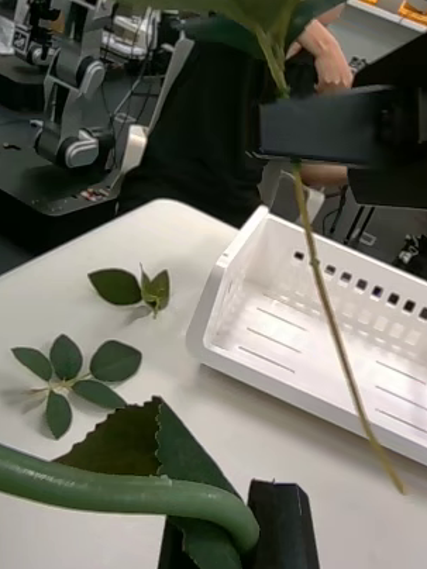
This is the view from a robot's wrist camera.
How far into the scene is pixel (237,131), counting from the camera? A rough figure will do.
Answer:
1.35 metres
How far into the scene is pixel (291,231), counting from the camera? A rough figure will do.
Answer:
0.80 metres
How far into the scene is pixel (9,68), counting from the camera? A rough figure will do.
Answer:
3.58 metres
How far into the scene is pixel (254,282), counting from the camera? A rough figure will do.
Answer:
0.82 metres
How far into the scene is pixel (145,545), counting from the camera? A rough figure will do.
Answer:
0.44 metres
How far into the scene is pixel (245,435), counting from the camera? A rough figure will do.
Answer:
0.57 metres
